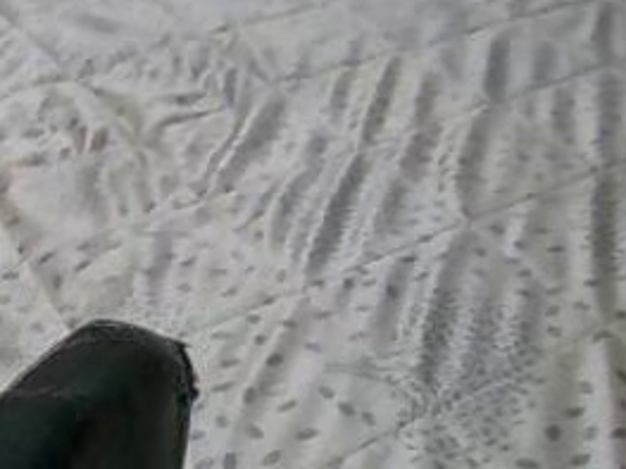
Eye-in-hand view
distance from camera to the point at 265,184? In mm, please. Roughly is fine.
528mm.
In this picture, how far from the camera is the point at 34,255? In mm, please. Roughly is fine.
490mm.
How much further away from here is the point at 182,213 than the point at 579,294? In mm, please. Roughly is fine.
76mm.
